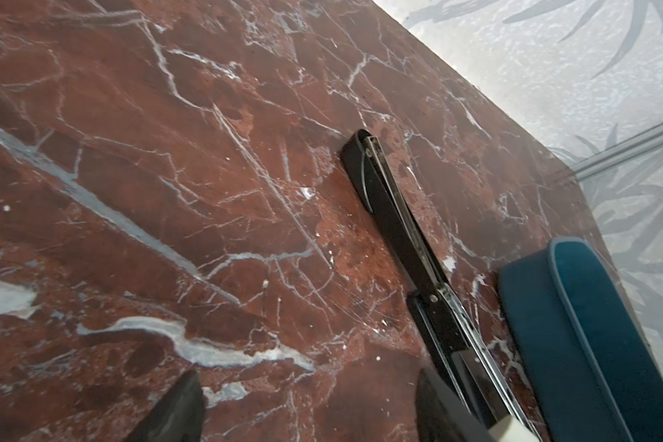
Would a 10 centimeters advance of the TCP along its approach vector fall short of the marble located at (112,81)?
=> yes
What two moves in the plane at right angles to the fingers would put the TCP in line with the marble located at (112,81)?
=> Shift 11.9 centimeters to the left and 5.8 centimeters up.
